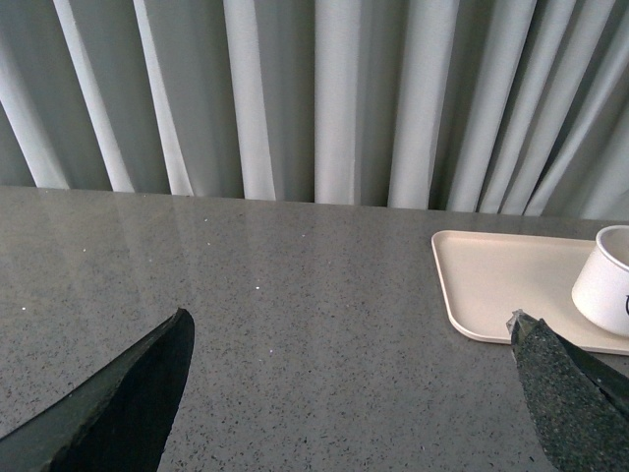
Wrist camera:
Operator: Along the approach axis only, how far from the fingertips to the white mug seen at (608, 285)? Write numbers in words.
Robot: Twenty-three centimetres.
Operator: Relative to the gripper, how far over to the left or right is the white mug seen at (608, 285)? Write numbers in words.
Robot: Right by twenty-eight centimetres.
